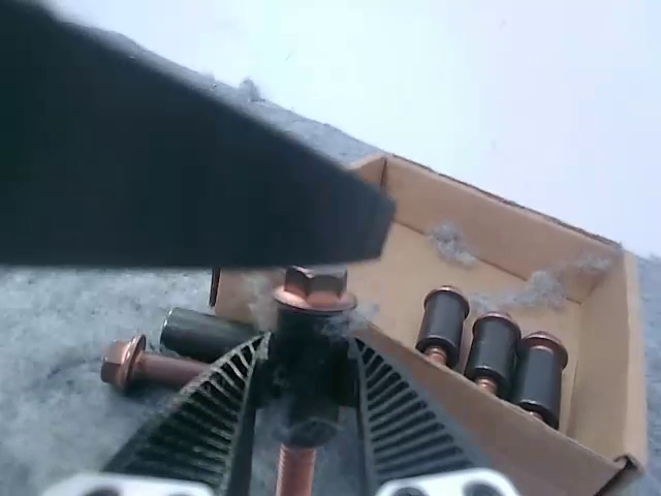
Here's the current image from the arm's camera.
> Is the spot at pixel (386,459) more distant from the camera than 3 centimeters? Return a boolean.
True
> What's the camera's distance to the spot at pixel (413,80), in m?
0.40
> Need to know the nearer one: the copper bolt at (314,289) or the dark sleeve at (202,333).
copper bolt
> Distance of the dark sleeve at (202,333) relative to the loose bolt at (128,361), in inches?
1
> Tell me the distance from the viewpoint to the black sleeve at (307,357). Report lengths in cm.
11
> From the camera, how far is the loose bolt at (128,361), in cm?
16
